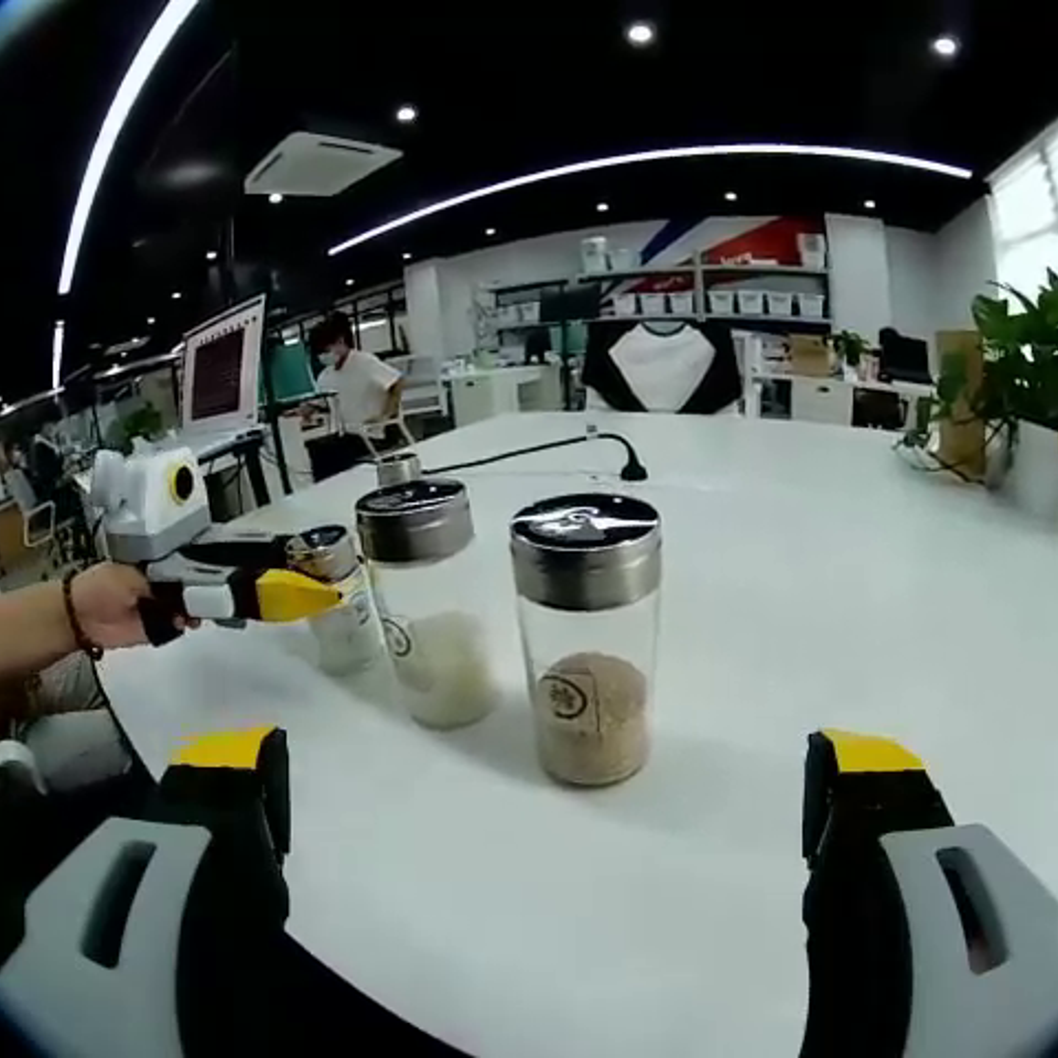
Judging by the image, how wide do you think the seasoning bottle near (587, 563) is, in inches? 1.9 inches.
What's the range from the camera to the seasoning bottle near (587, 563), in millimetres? 141 millimetres.
